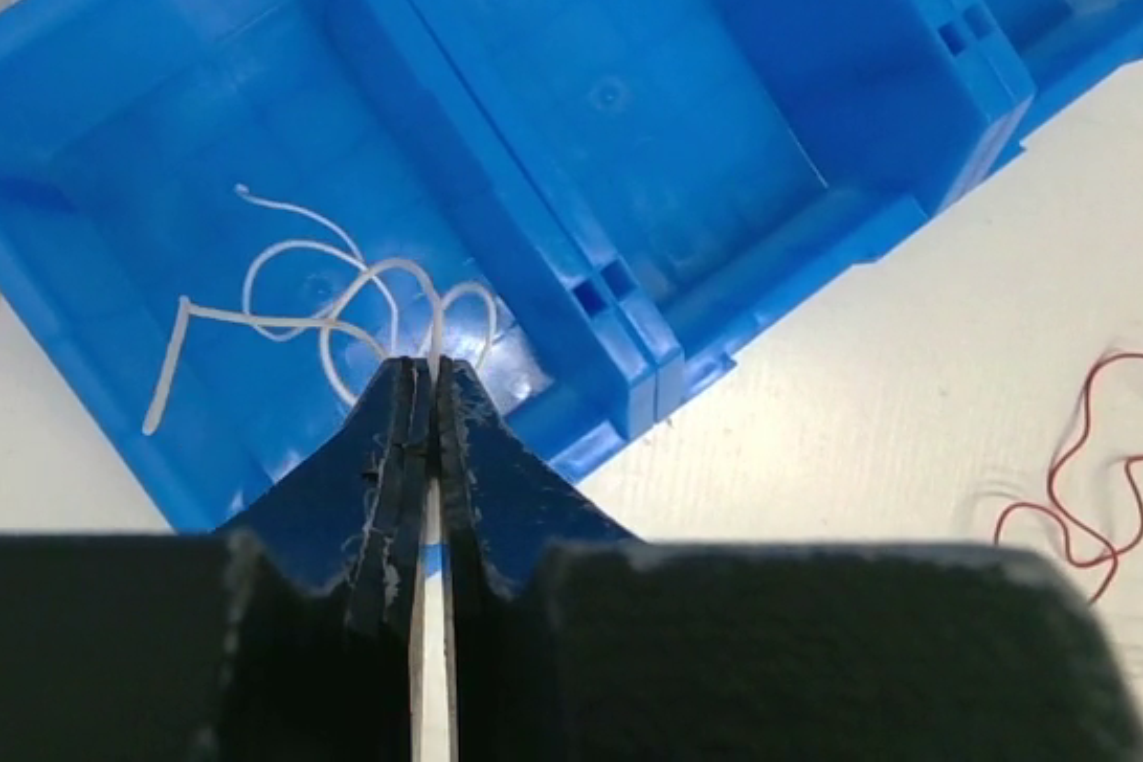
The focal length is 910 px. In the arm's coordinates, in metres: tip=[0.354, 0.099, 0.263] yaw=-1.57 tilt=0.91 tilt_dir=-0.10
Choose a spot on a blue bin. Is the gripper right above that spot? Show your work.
Blue bin: at (626, 19)
Spot straight below the gripper: (377, 326)
Error right in the image ≈ 0.107 m
Error up in the image ≈ 0.133 m
Image right, in the arm's axes = (cos(yaw), sin(yaw)) = (cos(-1.57), sin(-1.57)) = (0.001, -1.000)
Image up, in the arm's axes = (-sin(yaw), cos(yaw)) = (1.000, 0.001)
Move = error right × image right + error up × image up = 0.107 × (0.001, -1.000) + 0.133 × (1.000, 0.001) = (0.133, -0.107) m
New position = tip + move = (0.354, 0.099) + (0.133, -0.107) = (0.487, -0.008) m
Length of the move = √(0.133² + (-0.107)²) = 0.171 m
Lined up (within 0.02 m)? 0.171 ≥ 0.02, so no
